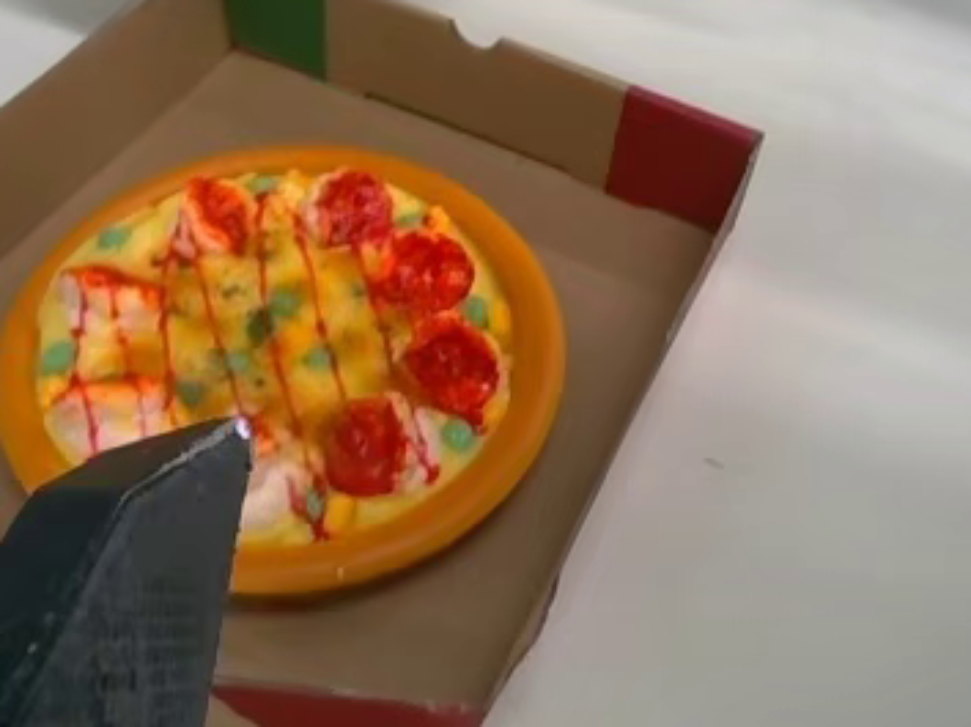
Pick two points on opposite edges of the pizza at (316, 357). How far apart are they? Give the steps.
True size ≈ 13.4 cm
Edge pixels: (31, 374), (507, 346)
Size in pixels = sqrt((507 - 31)^2 + (374 - 346)^2) = 477 px
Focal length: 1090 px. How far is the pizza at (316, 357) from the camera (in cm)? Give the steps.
Depth = focal length * true size / size in pixels = 1090 * 13.4 / 477 = 30.6 cm
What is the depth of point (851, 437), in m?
0.335
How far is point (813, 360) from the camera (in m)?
0.353
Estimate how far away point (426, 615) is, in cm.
28.4
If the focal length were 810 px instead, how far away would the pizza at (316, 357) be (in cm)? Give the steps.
Depth = focal length * true size / size in pixels = 810 * 13.4 / 477 = 22.8 cm
